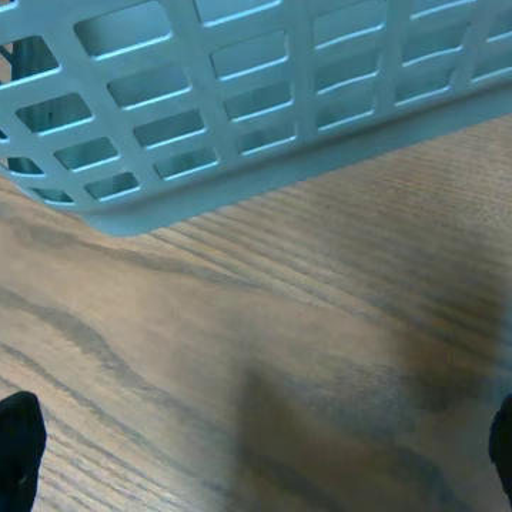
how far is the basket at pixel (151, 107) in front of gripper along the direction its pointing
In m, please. about 0.097 m
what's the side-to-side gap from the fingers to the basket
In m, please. left by 0.039 m
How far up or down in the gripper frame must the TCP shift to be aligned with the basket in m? up by 0.048 m
